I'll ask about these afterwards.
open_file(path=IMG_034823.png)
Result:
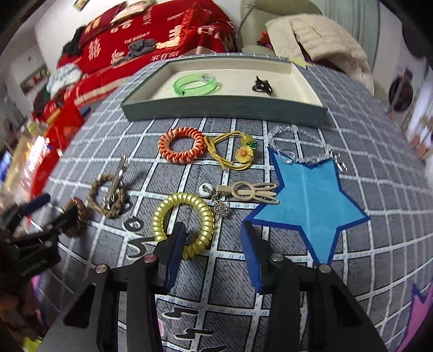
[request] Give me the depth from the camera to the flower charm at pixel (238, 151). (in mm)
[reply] 168 mm
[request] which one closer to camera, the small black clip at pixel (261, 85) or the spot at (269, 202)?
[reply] the spot at (269, 202)
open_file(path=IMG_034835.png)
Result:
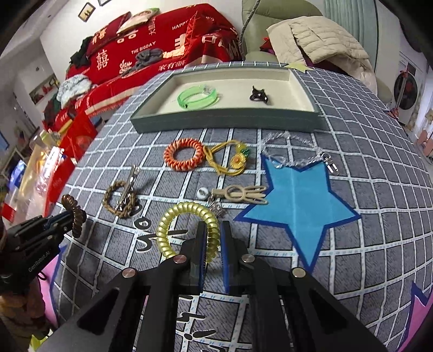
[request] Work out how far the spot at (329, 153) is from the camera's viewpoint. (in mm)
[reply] 176 mm
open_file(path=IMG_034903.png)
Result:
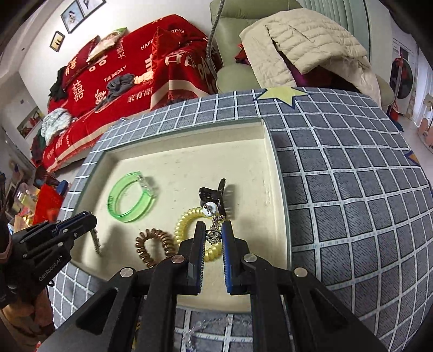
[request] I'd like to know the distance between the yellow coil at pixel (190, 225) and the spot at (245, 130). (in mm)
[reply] 142 mm
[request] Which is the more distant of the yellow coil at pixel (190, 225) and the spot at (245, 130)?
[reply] the spot at (245, 130)
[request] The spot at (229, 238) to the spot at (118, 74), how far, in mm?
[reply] 1762 mm
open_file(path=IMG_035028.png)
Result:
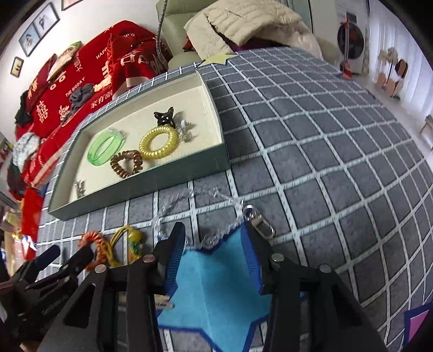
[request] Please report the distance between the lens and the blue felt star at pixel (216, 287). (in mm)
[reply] 110 mm
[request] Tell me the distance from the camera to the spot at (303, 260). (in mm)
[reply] 103 mm
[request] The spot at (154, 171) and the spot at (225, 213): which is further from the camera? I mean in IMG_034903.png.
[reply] the spot at (154, 171)
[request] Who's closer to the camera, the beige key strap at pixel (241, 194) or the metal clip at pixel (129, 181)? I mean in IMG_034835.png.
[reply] the beige key strap
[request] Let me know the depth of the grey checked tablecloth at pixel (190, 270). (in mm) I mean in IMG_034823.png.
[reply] 115 mm
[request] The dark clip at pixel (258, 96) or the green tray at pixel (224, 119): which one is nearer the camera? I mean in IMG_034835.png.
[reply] the green tray
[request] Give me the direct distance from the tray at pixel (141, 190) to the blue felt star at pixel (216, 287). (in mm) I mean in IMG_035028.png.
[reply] 118 mm
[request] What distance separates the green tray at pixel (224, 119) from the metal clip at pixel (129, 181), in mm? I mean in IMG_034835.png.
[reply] 150 mm
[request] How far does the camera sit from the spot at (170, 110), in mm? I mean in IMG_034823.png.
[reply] 205 mm
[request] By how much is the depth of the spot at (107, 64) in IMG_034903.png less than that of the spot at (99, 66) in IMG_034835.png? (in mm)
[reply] 238 mm
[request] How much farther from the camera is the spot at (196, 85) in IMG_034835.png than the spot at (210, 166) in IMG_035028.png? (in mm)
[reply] 163 mm
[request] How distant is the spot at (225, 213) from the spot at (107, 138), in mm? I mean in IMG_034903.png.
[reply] 402 mm
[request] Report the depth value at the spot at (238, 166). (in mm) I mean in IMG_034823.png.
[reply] 158 mm
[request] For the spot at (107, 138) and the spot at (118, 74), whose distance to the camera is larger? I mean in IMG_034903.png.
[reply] the spot at (118, 74)
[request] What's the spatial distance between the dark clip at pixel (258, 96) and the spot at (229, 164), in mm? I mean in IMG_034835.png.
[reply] 159 mm
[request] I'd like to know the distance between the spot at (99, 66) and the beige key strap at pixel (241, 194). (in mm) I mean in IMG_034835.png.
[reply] 2372 mm
